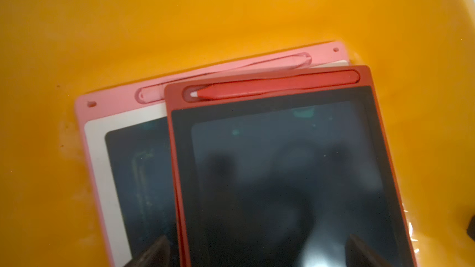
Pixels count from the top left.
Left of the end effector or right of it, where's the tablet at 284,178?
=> right
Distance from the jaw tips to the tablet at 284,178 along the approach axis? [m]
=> 0.036 m
